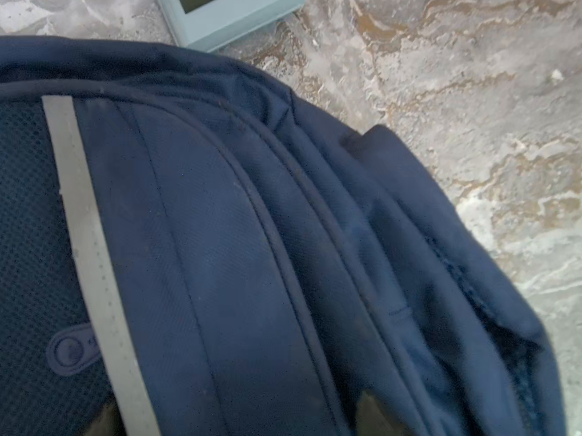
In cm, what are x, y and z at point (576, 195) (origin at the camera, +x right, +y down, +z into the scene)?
(15.3, -1.1, 19.4)

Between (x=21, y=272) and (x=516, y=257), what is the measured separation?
0.226m

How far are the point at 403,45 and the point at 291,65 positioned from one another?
67 millimetres

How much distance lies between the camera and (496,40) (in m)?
0.203

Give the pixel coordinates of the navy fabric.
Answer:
(237,238)

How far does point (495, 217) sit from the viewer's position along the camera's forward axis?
18.6 centimetres

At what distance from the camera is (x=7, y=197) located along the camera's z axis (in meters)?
0.078

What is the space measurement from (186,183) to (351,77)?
5.26 inches

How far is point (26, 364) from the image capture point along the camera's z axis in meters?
0.066

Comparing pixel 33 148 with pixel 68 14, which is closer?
pixel 33 148

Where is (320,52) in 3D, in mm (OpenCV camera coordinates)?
(15, -92, 189)

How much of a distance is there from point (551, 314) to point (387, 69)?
153mm

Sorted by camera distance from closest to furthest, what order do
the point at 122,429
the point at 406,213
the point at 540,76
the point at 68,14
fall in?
the point at 122,429
the point at 406,213
the point at 68,14
the point at 540,76

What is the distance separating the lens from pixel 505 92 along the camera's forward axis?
0.652 feet

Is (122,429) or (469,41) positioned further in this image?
(469,41)

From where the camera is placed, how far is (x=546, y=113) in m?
0.200

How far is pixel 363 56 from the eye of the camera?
0.629 ft

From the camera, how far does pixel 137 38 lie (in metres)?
0.175
